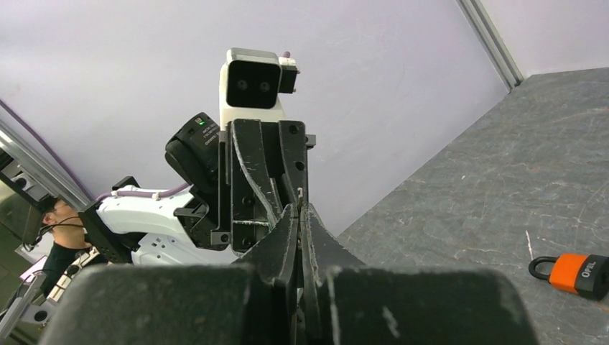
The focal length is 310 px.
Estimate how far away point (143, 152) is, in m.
0.735
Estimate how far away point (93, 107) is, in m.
0.699
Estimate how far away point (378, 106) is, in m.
0.783
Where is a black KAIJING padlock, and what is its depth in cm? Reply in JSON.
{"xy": [578, 276], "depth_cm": 31.7}
